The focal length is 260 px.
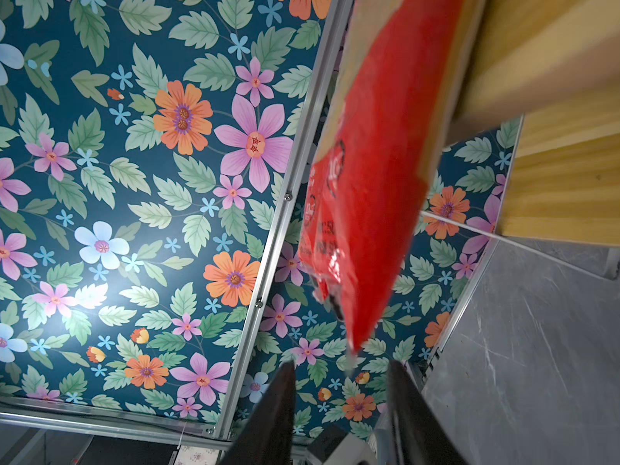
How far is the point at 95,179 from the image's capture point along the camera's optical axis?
0.486 metres

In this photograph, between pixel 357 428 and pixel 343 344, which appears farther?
pixel 357 428

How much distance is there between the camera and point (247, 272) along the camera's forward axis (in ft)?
1.789

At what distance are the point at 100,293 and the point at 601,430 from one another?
0.785 metres

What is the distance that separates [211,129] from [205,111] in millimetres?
26

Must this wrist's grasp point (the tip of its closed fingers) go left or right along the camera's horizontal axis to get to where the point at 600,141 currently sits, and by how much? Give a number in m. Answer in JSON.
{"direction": "right", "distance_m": 0.216}

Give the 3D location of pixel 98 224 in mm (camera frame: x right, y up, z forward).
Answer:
(-375, 15, 513)

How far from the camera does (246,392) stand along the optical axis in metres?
0.653

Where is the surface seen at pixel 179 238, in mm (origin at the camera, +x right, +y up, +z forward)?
(-241, -9, 521)

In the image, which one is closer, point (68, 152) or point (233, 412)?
point (68, 152)

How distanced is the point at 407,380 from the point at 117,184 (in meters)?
0.557

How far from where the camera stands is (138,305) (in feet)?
1.867

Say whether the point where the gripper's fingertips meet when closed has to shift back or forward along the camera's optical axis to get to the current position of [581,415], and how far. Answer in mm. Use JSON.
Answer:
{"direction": "forward", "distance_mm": 175}

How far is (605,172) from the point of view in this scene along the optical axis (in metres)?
0.168

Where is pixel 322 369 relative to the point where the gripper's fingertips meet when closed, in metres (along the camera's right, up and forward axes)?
(0.027, -0.261, 0.541)

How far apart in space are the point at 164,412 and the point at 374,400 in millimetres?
506

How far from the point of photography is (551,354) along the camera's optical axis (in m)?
0.314

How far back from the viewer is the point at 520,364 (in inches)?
13.84

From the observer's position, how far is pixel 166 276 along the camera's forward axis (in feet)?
1.799

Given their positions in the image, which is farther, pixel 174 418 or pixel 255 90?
pixel 174 418

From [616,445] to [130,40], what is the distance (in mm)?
766

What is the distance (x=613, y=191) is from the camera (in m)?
0.160

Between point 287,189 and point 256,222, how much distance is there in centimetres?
9.9

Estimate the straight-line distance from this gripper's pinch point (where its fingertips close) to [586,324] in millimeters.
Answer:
379

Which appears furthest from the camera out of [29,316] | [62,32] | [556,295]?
[29,316]

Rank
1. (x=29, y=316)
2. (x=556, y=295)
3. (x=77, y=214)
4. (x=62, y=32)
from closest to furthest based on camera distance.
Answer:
(x=556, y=295) → (x=62, y=32) → (x=77, y=214) → (x=29, y=316)

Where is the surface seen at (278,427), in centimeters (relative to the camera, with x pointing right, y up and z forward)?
(-0.8, -4.9, 7.3)
